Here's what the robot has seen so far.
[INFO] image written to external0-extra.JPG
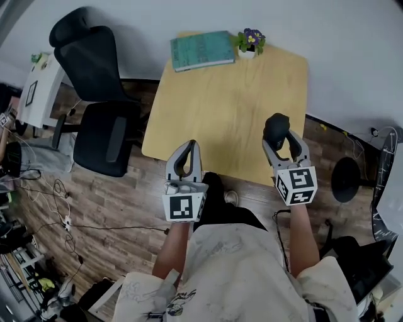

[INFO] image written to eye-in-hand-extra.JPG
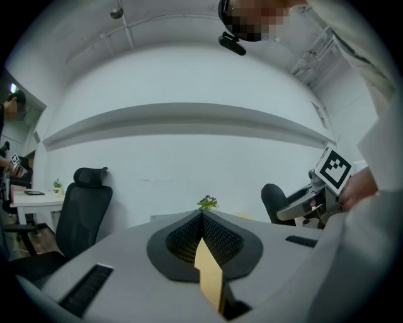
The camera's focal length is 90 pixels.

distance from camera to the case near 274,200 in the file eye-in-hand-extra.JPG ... 0.179 m
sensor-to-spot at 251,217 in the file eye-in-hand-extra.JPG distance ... 0.539 m
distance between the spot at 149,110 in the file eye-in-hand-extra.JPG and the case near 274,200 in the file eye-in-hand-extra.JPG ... 0.834 m
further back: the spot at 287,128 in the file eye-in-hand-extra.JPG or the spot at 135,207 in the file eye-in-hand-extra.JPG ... The spot at 287,128 in the file eye-in-hand-extra.JPG
